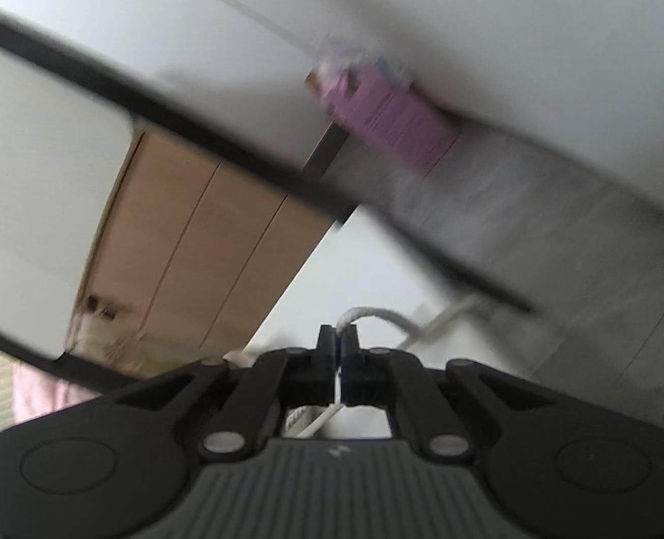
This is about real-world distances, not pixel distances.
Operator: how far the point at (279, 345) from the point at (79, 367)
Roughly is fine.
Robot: 0.25m
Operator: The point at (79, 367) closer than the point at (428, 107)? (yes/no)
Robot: yes
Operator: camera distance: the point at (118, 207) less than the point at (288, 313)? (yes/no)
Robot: no
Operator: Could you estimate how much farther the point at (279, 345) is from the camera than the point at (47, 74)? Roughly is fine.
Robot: 0.14m
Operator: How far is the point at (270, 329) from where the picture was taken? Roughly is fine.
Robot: 0.36m
